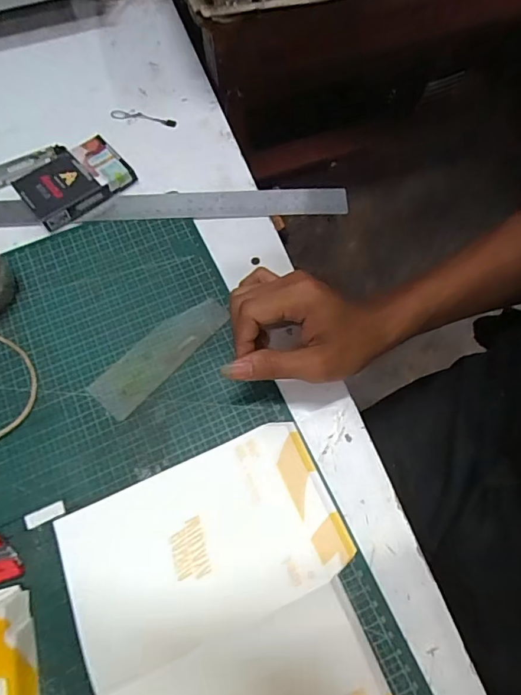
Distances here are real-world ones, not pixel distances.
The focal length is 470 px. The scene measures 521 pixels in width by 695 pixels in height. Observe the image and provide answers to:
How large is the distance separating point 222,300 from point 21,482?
20.9 centimetres

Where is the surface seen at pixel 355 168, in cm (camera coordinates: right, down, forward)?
(24.4, -45.9, 119.5)

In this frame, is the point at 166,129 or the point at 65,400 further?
the point at 166,129

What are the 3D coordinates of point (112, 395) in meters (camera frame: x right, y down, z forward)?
(-0.117, 0.038, 0.374)

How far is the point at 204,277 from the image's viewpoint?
1.364 ft

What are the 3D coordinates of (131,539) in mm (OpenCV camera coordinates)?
(-89, 134, 327)

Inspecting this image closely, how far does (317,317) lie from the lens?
1.055ft

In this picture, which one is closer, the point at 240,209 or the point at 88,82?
the point at 240,209

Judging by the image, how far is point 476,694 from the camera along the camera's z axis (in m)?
0.292

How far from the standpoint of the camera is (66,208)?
1.419 feet

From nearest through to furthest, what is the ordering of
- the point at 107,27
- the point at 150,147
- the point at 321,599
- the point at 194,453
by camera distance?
1. the point at 321,599
2. the point at 194,453
3. the point at 150,147
4. the point at 107,27

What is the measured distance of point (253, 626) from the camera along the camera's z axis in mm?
300

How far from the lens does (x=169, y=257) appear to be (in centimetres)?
42.5

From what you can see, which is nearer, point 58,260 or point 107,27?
point 58,260

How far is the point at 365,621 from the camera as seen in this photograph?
1.005 feet

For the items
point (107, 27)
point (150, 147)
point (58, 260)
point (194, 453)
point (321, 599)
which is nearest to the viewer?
point (321, 599)

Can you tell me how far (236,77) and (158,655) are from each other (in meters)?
0.553

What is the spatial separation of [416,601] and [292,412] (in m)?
0.153

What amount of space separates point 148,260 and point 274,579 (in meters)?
0.282

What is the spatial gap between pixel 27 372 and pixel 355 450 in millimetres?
270

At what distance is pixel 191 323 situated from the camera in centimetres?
39.7

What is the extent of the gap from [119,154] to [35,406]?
0.865 ft

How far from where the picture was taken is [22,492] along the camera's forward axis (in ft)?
1.139
